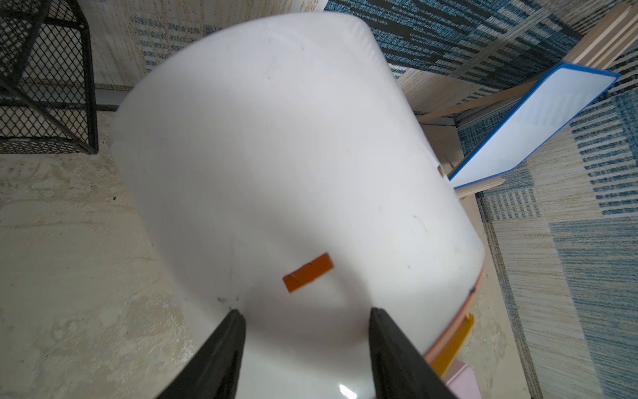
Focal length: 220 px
What is the distance between the camera and the spot at pixel (150, 162)?
=> Around 4.2 inches.
What depth would a depth sensor at the camera report for the white drum @ (275, 156)?
=> It's roughly 3.9 inches from the lens.
Give the depth of the spot at pixel (172, 50) relative to the camera.
=> That's 10.6 inches.
Looking at this photo, what's the depth of the spot at pixel (235, 98)?
=> I'd say 3.9 inches.
Q: distance between the spot at pixel (521, 156) and the white drum @ (275, 156)?
=> ~23.9 inches
